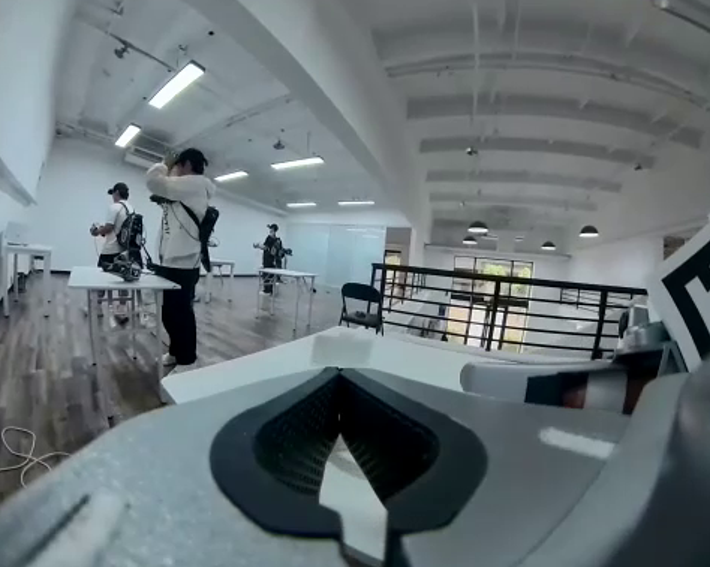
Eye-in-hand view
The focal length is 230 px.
How much distance separates the camera from the spot at pixel (223, 80)?
2.00 metres
Distance of the spot at pixel (351, 175) from the lens?
5.08 metres
Would you say the spot at pixel (202, 102) or the spot at pixel (147, 138) is farther from the camera?
The spot at pixel (147, 138)
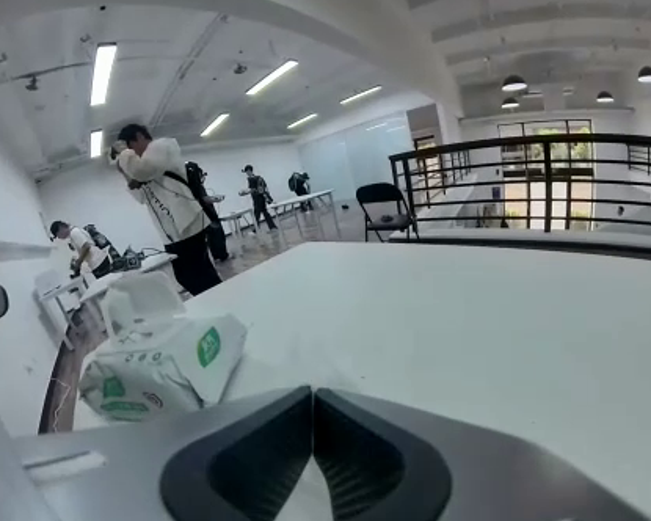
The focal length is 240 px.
How much distance separates the camera from the spot at pixel (374, 253)?
0.47 metres
Distance of the spot at pixel (294, 311) from the lens?
0.32 metres
Would you say the spot at pixel (281, 314) or the spot at pixel (493, 142) is farther from the camera?
The spot at pixel (493, 142)
